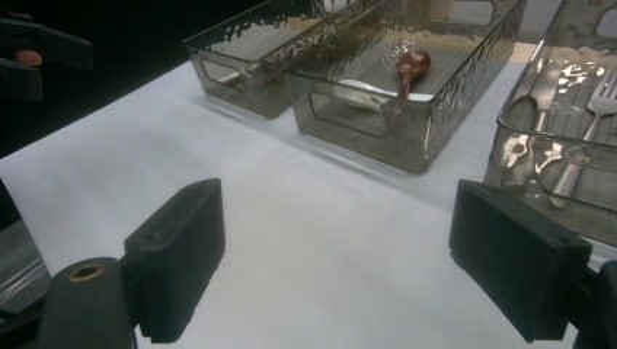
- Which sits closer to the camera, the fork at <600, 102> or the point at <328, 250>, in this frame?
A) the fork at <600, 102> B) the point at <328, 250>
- B
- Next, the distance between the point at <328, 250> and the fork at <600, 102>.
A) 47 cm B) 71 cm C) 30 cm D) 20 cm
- C
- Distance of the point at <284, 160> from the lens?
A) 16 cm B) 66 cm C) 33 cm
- C
